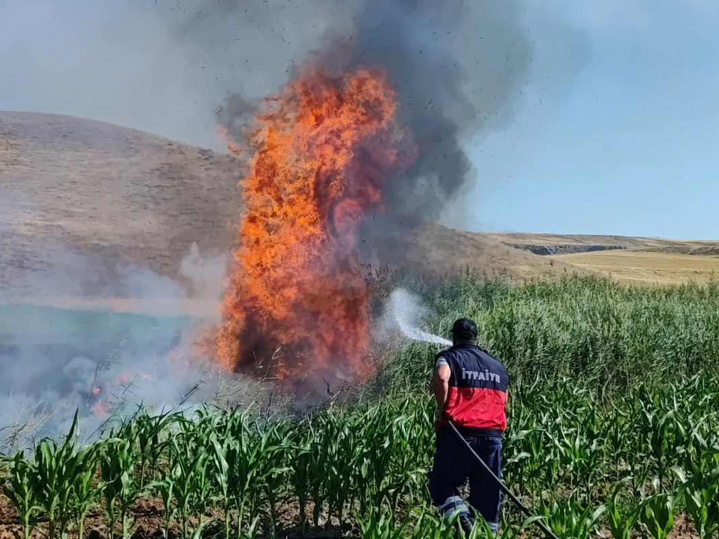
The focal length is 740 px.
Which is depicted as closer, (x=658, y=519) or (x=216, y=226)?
(x=658, y=519)

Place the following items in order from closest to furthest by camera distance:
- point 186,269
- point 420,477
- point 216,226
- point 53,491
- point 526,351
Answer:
point 53,491 < point 420,477 < point 526,351 < point 186,269 < point 216,226

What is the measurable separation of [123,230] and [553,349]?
30.6m

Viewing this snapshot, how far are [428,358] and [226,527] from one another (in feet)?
22.1

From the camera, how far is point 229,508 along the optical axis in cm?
586

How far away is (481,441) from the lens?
230 inches

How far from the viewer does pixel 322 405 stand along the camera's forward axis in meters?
10.9

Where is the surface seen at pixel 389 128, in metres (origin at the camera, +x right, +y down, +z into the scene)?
(0.49, -2.44, 12.92)

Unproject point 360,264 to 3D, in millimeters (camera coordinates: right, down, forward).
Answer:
(11, -88, 13132)

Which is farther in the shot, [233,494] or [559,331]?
[559,331]

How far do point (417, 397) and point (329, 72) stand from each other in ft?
19.4

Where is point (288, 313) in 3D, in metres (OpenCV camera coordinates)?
(-1.23, 0.76, 12.60)

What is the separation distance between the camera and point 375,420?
6.78m

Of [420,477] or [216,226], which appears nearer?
[420,477]

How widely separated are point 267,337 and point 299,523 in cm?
694

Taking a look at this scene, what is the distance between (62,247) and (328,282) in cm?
2547

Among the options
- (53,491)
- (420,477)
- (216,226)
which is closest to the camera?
(53,491)

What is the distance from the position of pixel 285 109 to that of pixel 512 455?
8.09 metres

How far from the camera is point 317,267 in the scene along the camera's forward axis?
12541 mm

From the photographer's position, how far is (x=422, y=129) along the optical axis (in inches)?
522

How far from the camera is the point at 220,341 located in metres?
13.3

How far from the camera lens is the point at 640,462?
721 cm

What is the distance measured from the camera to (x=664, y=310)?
17610 mm
